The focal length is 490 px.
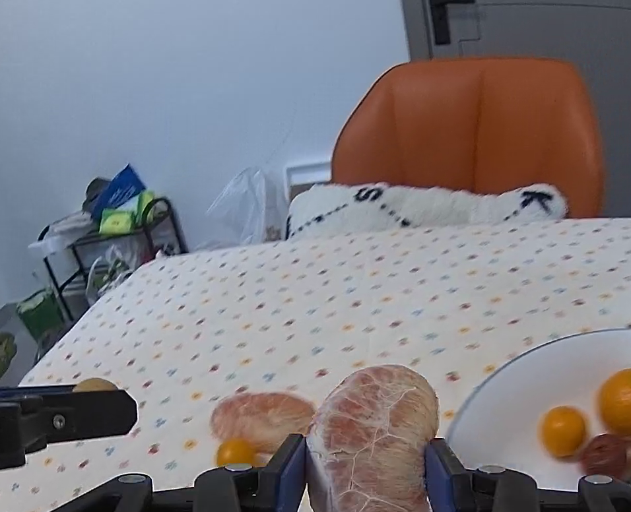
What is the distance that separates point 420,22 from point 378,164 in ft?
2.994

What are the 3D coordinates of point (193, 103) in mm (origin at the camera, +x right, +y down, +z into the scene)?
(-467, -584, 1773)

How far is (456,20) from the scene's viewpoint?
1.452 metres

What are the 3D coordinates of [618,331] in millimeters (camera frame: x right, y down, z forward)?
(170, 38, 238)

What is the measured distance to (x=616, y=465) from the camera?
7.01 inches

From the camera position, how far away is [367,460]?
0.120m

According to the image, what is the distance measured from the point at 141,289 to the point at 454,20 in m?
1.385

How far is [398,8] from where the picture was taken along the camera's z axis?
1.487m

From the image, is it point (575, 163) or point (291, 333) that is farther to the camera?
point (575, 163)

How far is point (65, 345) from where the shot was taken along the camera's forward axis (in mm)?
457

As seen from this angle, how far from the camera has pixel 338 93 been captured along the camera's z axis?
166.3 cm

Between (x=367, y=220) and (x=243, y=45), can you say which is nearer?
(x=367, y=220)

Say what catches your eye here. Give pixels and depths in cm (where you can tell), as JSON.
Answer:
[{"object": "dark red fruit", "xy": [604, 454], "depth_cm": 18.4}, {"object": "small orange fruit", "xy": [237, 452]}, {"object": "peeled pomelo segment", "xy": [379, 474], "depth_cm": 11.6}]

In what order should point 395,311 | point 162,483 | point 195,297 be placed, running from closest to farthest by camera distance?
point 162,483 < point 395,311 < point 195,297

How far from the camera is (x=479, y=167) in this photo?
79.8cm

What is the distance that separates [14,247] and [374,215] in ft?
7.409

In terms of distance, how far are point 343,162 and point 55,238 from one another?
152.8cm

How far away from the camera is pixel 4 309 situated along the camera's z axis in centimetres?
243.9
